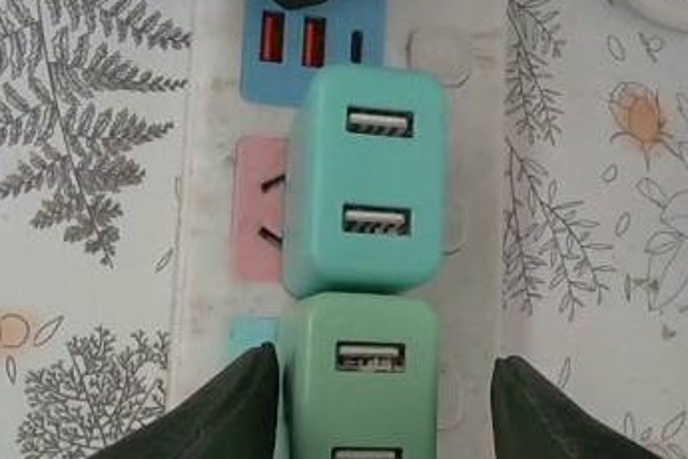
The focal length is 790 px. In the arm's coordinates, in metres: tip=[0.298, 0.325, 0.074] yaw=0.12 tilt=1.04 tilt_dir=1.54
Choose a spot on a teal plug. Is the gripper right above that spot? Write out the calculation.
Teal plug: pixel (363, 228)
Where the gripper would land: (383, 371)
Gap right in the picture ≈ -0.007 m
Gap up in the picture ≈ 0.025 m
Picture right, in the arm's axes = (cos(yaw), sin(yaw)) = (cos(0.12), sin(0.12)) = (0.993, 0.120)
Picture up, in the arm's axes = (-sin(yaw), cos(yaw)) = (-0.120, 0.993)
Move = gap right * picture right + gap up * picture up = -0.007 * (0.993, 0.120) + 0.025 * (-0.120, 0.993) = (-0.010, 0.024) m
Target = tip + move = (0.298, 0.325) + (-0.010, 0.024) = (0.288, 0.349) m
Length of the move = sqrt((-0.010)^2 + 0.024^2) = 0.026 m
Lined up (within 0.02 m)? 0.026 >= 0.02, so no
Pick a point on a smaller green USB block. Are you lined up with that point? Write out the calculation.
Smaller green USB block: pixel (355, 352)
Where the gripper would land: (383, 371)
Gap right in the picture ≈ -0.008 m
Gap up in the picture ≈ 0.003 m
Picture right, in the arm's axes = (cos(yaw), sin(yaw)) = (cos(0.12), sin(0.12)) = (0.993, 0.120)
Picture up, in the arm's axes = (-sin(yaw), cos(yaw)) = (-0.120, 0.993)
Move = gap right * picture right + gap up * picture up = -0.008 * (0.993, 0.120) + 0.003 * (-0.120, 0.993) = (-0.008, 0.002) m
Target = tip + move = (0.298, 0.325) + (-0.008, 0.002) = (0.290, 0.327) m
Length of the move = sqrt((-0.008)^2 + 0.002^2) = 0.008 m
Lined up (within 0.02 m)? 0.008 < 0.02, so yes
